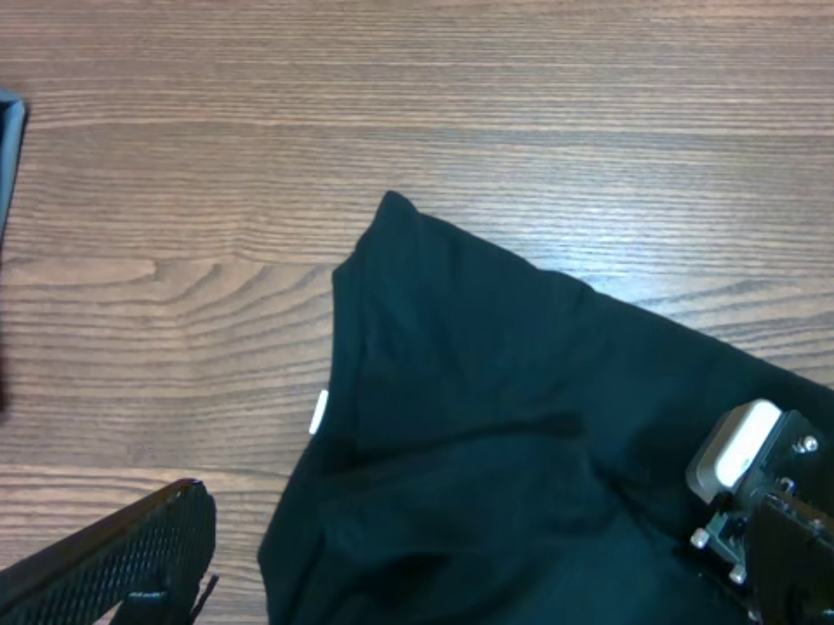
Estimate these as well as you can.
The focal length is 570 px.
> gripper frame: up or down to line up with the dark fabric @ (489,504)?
down
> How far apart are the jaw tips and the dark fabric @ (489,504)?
0.233 m
